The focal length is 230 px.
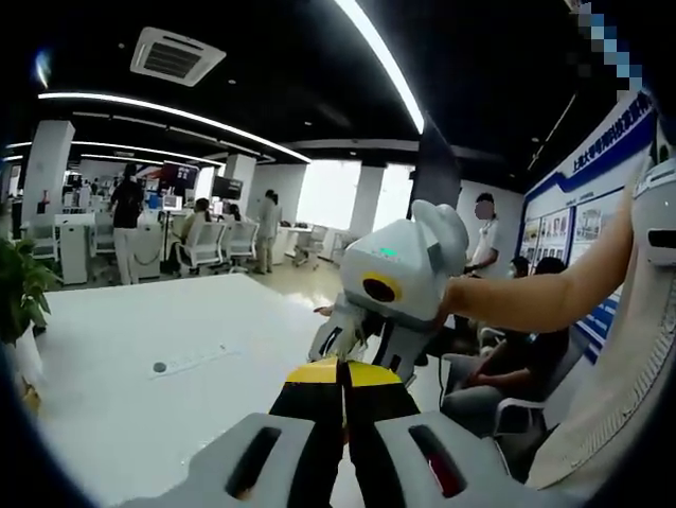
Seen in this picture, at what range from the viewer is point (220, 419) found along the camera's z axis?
0.319m

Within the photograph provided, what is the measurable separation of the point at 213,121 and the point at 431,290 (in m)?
4.564

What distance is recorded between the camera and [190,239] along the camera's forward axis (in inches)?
89.17

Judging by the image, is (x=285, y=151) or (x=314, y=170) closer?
(x=285, y=151)

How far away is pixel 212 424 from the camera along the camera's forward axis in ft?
0.972

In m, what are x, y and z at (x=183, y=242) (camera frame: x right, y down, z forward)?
(-1.937, -0.146, 2.338)

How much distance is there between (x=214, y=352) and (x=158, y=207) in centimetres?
547.8

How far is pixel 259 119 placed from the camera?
3.665 m

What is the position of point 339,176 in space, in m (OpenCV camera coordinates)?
(0.036, -2.002, 5.585)

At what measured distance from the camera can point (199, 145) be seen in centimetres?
521.0

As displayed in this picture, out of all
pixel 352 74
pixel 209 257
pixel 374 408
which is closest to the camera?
pixel 374 408

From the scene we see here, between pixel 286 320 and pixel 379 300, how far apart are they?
0.757m

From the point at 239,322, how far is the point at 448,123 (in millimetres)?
3410

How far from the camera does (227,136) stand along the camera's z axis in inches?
182.86

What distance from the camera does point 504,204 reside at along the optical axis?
12.118 feet

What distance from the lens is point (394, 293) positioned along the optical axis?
13.5cm

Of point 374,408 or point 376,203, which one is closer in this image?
point 374,408

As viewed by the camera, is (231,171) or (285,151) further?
(231,171)

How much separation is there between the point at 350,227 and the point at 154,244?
4.253m

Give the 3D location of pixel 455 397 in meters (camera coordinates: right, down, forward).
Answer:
(0.523, 0.645, 0.757)

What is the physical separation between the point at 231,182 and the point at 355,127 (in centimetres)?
245.8

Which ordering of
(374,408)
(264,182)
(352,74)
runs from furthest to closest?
(264,182)
(352,74)
(374,408)

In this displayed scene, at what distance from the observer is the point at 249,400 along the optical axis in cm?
40.3
